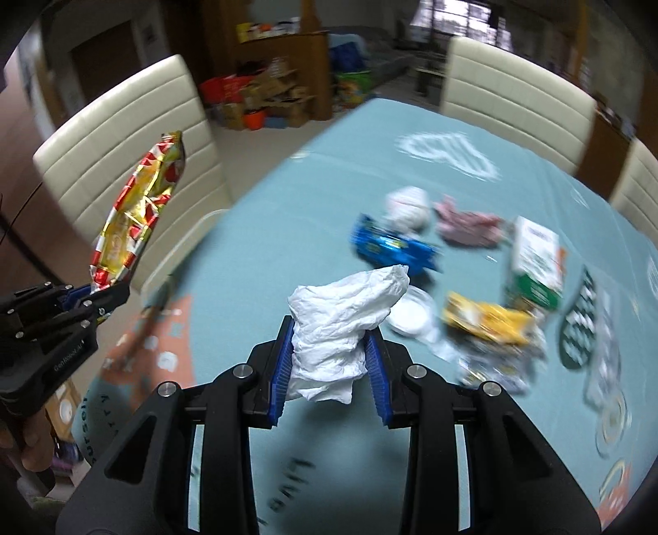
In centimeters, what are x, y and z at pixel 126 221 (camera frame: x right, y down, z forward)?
(-17.7, -3.7, 16.9)

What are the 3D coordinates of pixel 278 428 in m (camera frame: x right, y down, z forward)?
(-0.036, 0.118, 0.153)

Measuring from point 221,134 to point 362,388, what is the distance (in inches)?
101.96

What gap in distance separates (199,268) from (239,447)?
0.738 feet

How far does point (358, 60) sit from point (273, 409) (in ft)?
9.436

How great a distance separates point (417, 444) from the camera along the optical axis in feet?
0.154

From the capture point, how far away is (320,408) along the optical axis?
0.529ft

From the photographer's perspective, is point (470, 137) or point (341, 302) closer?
point (341, 302)

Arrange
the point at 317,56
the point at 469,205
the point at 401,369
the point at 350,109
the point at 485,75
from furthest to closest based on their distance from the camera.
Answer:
the point at 350,109, the point at 317,56, the point at 485,75, the point at 469,205, the point at 401,369

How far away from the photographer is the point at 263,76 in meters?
1.652

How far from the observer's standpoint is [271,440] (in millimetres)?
147

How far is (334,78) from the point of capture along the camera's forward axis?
2.021 m

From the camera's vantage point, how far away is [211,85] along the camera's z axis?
1830mm

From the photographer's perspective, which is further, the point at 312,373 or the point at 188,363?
the point at 188,363

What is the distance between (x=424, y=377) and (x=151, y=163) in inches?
10.26

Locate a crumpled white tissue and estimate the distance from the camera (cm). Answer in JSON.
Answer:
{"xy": [346, 324], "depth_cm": 9.9}

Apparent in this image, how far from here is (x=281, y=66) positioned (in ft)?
5.409

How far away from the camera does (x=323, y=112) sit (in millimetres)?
2007
